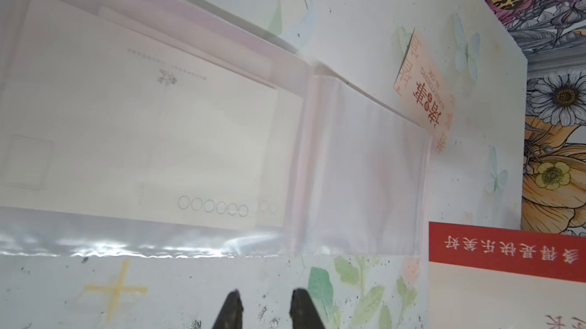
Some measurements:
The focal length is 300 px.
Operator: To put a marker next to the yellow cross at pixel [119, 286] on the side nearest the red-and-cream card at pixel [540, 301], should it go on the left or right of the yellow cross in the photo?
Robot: Right.
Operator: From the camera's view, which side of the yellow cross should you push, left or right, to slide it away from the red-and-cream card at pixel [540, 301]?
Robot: Right.
